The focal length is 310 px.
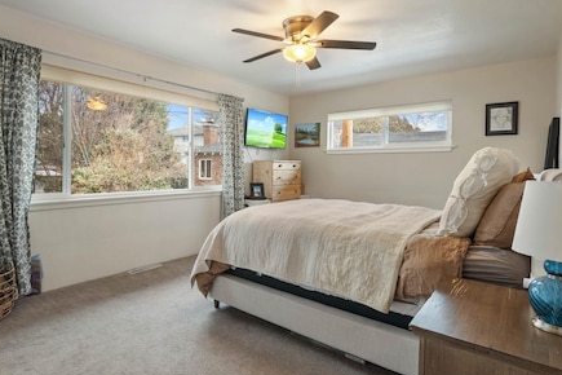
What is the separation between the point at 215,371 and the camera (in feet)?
6.12

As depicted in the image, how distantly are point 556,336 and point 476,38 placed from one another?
303cm

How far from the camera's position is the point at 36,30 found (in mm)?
2590

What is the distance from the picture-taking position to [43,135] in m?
2.84

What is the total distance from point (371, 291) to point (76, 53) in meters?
3.31

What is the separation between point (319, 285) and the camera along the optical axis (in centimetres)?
204

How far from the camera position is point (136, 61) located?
11.0 ft

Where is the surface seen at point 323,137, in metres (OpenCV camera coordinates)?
(0.70, -0.87, 5.39)

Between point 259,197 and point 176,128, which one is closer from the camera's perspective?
point 176,128

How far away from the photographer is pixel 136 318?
2437 mm

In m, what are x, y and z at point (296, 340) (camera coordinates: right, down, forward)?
(0.09, 1.05, 2.24)

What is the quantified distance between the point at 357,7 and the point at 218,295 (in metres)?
2.58

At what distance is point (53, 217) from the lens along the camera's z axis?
2.86 m

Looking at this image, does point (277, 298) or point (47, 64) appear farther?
point (47, 64)

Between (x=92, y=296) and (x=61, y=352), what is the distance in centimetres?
89

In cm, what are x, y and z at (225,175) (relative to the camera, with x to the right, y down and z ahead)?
(-82, -19, 444)

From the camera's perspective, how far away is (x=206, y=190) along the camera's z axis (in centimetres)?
438

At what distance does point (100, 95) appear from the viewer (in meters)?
3.22

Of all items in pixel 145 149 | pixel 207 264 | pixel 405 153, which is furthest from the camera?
pixel 405 153

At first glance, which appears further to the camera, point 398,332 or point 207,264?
point 207,264

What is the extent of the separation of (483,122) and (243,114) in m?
3.20

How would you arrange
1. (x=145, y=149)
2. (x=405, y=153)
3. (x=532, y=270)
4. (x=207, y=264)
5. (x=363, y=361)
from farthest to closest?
(x=405, y=153)
(x=145, y=149)
(x=207, y=264)
(x=363, y=361)
(x=532, y=270)

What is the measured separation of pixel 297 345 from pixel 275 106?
4082 mm
